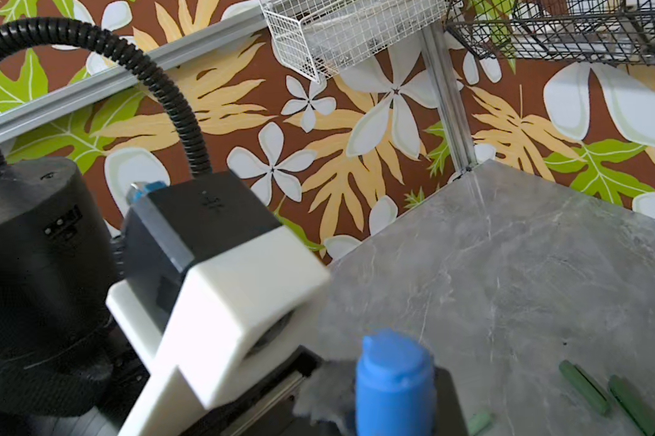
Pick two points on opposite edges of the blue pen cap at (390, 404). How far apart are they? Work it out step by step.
True size ~ 1.4 cm
Edges: (356, 404), (435, 404)
Size in pixels = 435 - 356 = 79 px
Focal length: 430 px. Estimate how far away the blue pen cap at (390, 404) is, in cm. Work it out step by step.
Depth = focal length * true size / size in pixels = 430 * 1.4 / 79 = 7.6 cm
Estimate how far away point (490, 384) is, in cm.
46.4
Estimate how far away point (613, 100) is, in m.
0.557
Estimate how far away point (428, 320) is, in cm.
57.1
